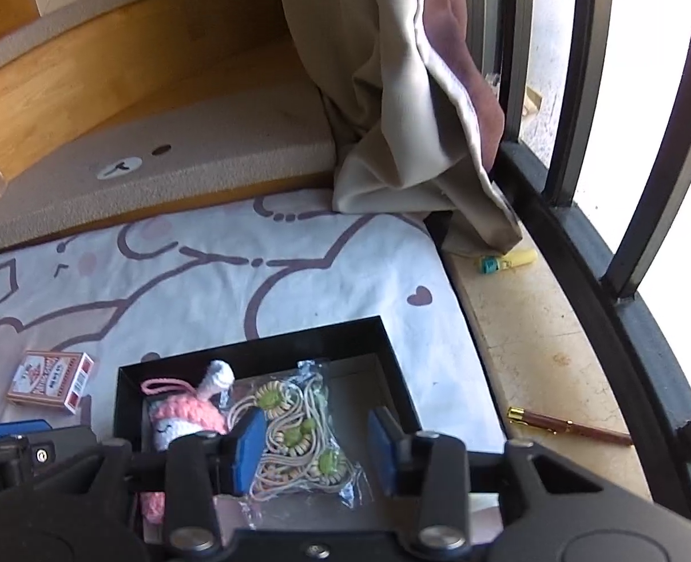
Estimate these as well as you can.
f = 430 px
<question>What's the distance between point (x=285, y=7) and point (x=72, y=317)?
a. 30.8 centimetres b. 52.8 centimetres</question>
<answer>b</answer>
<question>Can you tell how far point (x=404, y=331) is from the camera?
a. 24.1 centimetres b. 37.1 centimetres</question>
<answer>b</answer>
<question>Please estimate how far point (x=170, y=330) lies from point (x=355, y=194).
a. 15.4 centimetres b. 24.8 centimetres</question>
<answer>b</answer>
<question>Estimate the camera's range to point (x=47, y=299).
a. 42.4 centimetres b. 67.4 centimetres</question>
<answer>a</answer>
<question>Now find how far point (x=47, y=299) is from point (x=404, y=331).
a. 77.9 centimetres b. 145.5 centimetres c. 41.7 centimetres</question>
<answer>c</answer>
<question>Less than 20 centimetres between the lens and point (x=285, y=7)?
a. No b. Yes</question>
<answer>a</answer>
